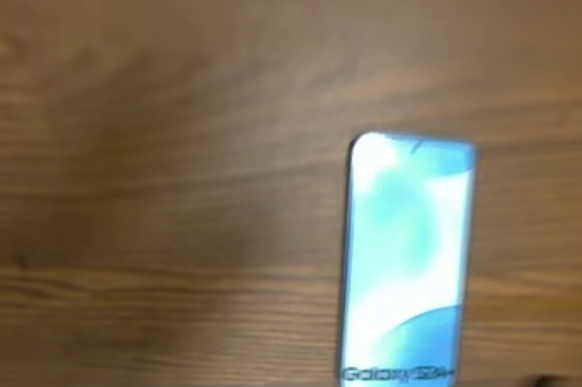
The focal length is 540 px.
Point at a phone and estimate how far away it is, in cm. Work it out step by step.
Position in the image: (412, 172)
Edges: (344, 262), (465, 270)
Size in the image = sqrt((465 - 344)**2 + (270 - 262)**2) = 121 px
Physical size ~ 7.7 cm
Depth = focal length * physical size / size in the image = 540 * 7.7 / 121 = 34.4 cm
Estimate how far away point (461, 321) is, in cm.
34.8
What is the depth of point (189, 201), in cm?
31.1
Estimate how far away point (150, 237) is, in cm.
30.9
